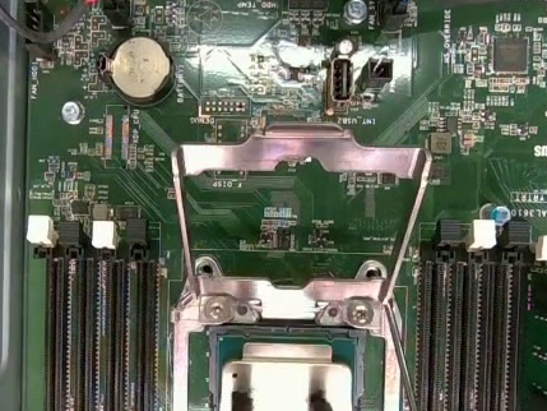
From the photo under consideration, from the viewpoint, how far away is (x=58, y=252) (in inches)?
6.41

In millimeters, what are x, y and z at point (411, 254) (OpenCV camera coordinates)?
(46, 17, 170)

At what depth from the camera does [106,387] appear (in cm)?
16.4

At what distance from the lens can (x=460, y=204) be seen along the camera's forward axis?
0.566 feet

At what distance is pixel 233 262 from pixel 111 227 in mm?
42

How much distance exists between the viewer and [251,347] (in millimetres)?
162

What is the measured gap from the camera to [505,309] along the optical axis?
0.546 ft

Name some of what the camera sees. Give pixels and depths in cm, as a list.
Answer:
- cpu (277, 382): 15.7 cm
- open socket (190, 363): 16.6 cm

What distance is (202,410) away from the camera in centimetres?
16.6

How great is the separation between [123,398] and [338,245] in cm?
9.0

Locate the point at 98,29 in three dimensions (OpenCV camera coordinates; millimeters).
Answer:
(-60, -60, 173)

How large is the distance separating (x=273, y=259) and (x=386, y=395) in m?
0.059

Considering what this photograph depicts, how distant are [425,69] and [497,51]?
0.98 inches

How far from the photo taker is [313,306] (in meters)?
0.164

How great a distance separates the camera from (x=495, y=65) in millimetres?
175
